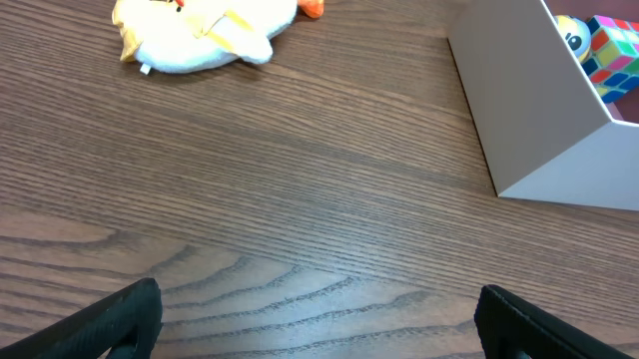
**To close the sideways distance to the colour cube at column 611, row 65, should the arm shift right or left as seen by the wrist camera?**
Right

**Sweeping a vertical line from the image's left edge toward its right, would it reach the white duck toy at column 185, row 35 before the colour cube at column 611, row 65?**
Yes

